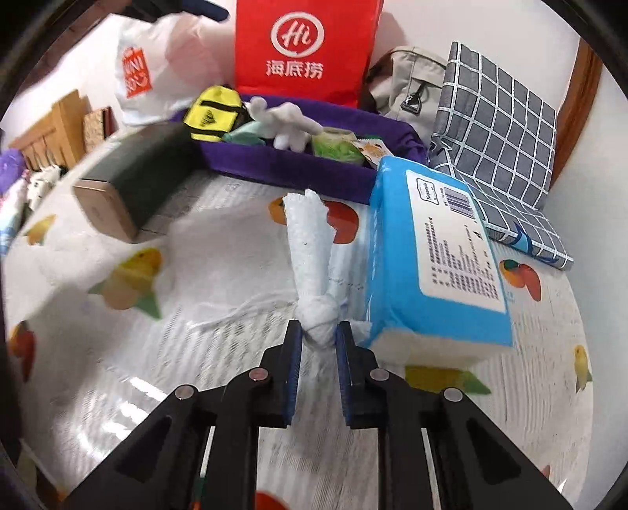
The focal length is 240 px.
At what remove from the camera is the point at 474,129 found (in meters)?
0.253

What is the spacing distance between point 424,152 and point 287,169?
18.5cm

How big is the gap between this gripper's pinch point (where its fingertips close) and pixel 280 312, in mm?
37

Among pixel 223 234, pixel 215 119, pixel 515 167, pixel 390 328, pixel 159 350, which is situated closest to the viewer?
pixel 390 328

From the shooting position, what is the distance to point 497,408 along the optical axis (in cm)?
12.2

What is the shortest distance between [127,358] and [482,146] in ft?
1.541

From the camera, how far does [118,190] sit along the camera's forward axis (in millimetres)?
134

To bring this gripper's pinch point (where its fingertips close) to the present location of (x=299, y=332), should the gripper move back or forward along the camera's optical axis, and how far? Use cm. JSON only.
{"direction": "back", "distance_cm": 2.0}

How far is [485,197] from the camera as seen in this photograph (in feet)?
0.838

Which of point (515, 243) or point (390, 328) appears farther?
point (515, 243)

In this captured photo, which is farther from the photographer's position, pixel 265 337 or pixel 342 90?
pixel 342 90

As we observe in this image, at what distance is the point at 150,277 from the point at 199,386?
95 millimetres

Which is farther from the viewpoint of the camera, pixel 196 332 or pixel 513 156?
pixel 513 156

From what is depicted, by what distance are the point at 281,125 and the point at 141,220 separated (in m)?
0.191

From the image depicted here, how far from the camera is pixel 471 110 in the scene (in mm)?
237

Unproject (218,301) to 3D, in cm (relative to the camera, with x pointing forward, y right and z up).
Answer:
(15.3, -6.8, -2.3)

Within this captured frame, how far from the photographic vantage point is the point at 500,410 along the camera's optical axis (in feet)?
0.399

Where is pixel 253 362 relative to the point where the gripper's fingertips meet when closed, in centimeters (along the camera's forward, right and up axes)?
(0.3, -4.0, -2.1)

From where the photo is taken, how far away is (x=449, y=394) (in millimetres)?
62

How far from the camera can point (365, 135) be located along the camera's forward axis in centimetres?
33.0

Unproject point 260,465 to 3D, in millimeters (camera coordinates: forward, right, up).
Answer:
(96, -32, -109)

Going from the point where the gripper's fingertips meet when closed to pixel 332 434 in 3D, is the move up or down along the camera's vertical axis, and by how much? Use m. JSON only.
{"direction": "down", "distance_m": 0.058}

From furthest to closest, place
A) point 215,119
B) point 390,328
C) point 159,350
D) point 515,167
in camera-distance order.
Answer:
point 515,167 > point 215,119 > point 159,350 > point 390,328

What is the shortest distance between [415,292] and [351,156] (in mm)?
185

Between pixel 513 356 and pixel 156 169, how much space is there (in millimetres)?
361

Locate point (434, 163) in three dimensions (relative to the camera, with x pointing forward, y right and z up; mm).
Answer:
(274, 153, 137)

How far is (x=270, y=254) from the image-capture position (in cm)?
18.2
